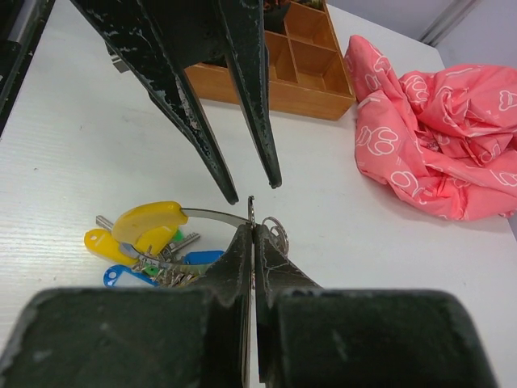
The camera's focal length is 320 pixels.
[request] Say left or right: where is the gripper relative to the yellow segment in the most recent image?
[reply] right
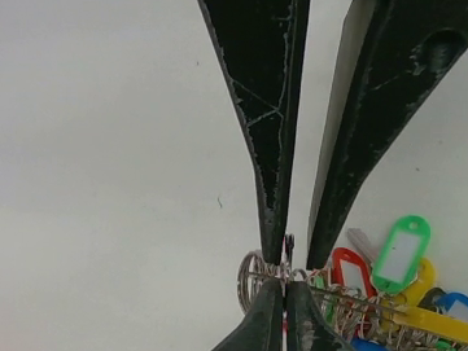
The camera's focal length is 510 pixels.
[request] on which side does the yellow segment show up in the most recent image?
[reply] right
